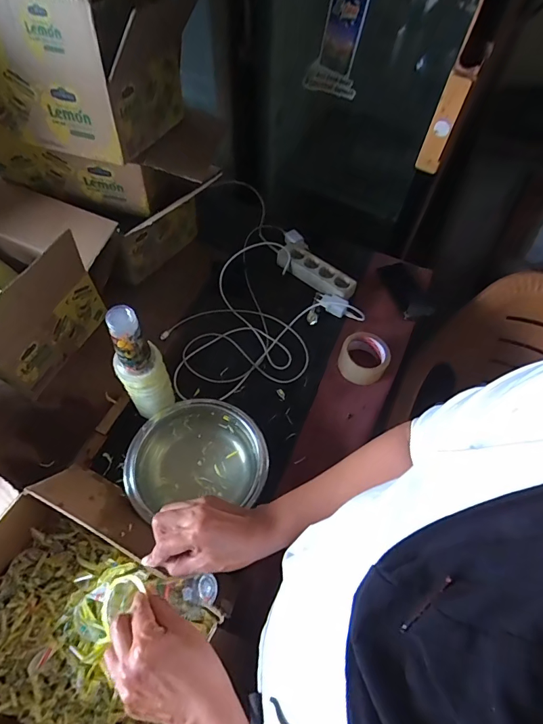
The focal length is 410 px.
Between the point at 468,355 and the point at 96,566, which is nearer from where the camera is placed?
the point at 96,566

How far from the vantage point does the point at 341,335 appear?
87.5 centimetres

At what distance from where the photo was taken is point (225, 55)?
0.861 meters

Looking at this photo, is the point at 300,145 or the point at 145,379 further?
the point at 300,145

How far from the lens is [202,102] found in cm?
106.9

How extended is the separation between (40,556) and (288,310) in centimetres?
64.5

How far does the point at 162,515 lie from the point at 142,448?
260 mm

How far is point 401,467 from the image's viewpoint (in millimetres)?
443

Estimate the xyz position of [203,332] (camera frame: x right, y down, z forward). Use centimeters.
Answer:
(-14.7, -6.4, 88.1)

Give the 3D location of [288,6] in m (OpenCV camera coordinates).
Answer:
(0.029, -0.630, 0.719)

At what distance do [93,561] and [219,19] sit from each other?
3.309 ft

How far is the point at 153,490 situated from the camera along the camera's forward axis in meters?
0.652

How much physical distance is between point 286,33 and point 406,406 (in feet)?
3.030

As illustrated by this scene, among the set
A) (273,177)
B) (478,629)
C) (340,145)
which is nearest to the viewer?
(478,629)

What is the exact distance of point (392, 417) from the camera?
1170 mm

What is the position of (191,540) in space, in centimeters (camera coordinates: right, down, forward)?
(-8.0, 17.9, 40.7)

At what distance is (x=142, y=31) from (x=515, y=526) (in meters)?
0.821

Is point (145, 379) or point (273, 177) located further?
point (273, 177)

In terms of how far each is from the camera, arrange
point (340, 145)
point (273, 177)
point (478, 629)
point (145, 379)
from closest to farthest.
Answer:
point (478, 629)
point (145, 379)
point (340, 145)
point (273, 177)

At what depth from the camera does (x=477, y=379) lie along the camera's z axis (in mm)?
1130

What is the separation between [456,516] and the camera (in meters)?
0.241

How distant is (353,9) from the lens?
2.344ft

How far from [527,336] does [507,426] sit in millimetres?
956
